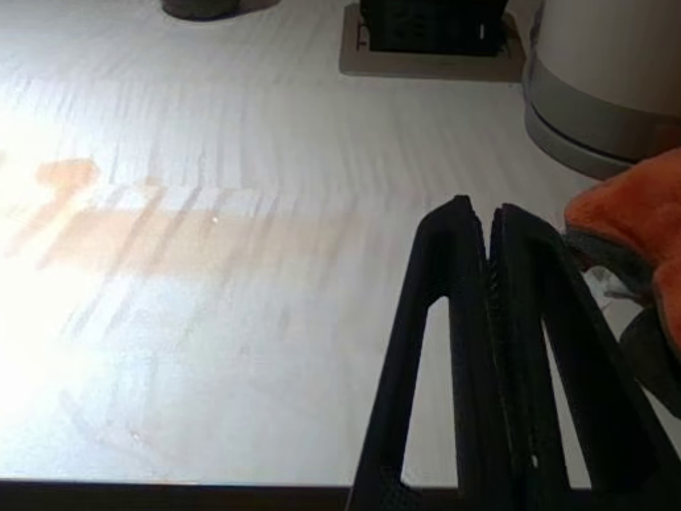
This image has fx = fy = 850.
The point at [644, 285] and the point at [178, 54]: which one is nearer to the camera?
point at [644, 285]
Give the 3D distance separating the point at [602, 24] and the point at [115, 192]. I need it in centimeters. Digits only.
27.6
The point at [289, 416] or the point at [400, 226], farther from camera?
point at [400, 226]
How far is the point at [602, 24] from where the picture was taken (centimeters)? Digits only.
44.7
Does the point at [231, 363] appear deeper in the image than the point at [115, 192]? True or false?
false
